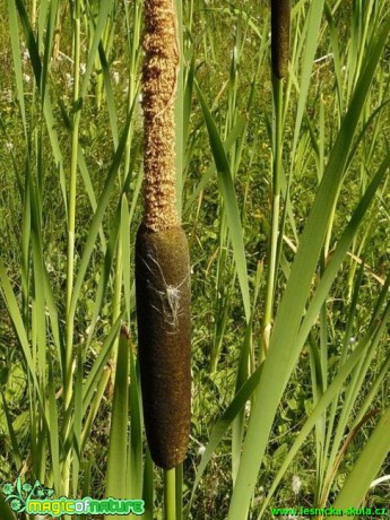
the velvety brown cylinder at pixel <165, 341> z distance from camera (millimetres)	829
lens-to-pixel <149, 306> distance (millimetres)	820
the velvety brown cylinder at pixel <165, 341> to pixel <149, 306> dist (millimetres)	28
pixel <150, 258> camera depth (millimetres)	813
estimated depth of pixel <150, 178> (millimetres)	780
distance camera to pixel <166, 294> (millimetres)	814
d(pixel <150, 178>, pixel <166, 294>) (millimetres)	83
